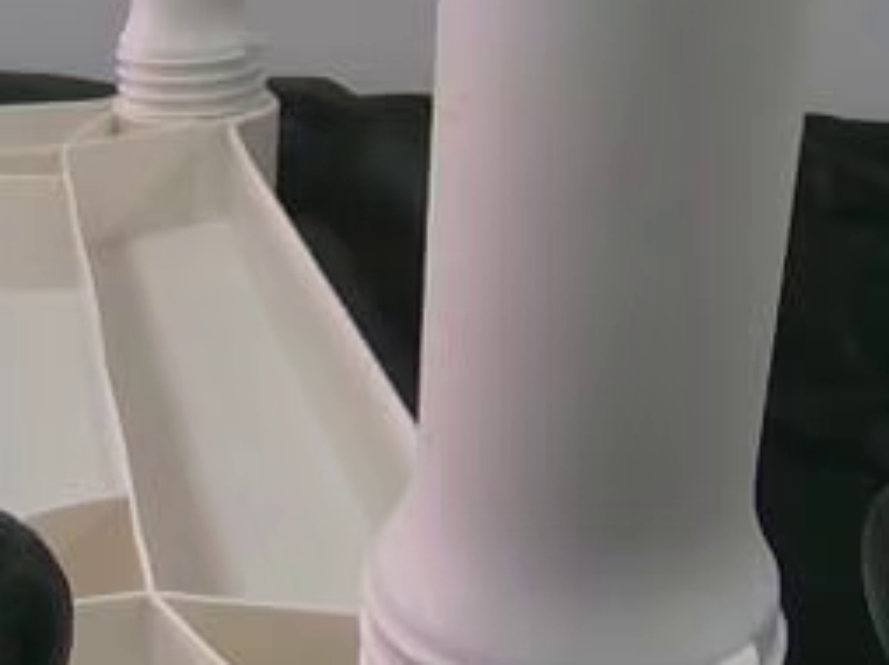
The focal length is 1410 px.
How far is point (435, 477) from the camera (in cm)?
16.1
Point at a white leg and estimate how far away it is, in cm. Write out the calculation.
Position in the image: (572, 596)
Endpoints: (431, 210), (783, 238)
Size in the image = sqrt((783 - 431)^2 + (238 - 210)^2) = 353 px
Real size: about 3.6 cm
Depth = focal length * real size / size in the image = 1410 * 3.6 / 353 = 14.4 cm
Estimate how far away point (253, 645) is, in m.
0.201
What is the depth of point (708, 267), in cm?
14.0
